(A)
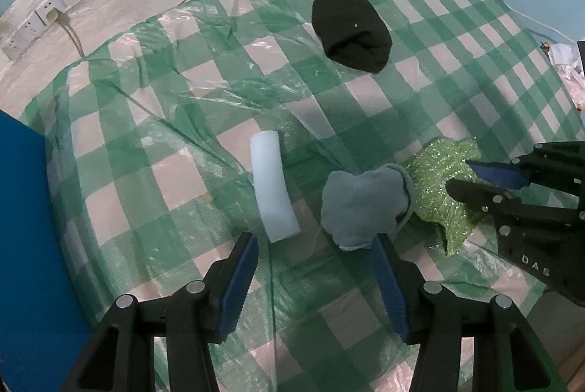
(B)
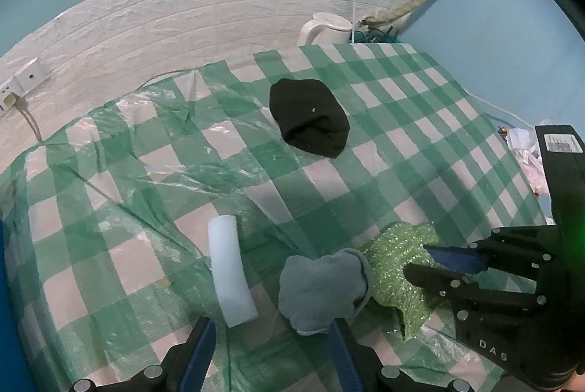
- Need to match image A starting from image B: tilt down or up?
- down
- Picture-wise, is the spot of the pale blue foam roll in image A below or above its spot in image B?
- above
